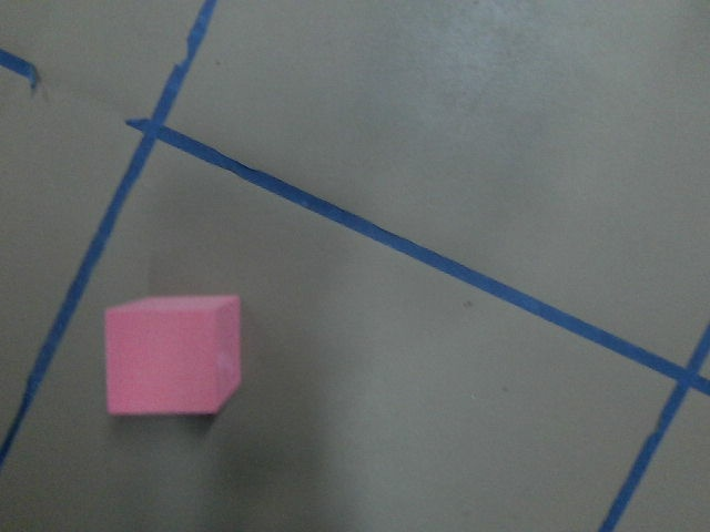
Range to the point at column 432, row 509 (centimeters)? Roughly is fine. 35
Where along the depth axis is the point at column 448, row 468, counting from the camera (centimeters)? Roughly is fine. 35
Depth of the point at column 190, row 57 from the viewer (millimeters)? 335
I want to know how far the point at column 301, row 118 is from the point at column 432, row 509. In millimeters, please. 279
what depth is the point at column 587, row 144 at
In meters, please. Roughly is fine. 0.34
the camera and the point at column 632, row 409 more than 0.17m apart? Yep
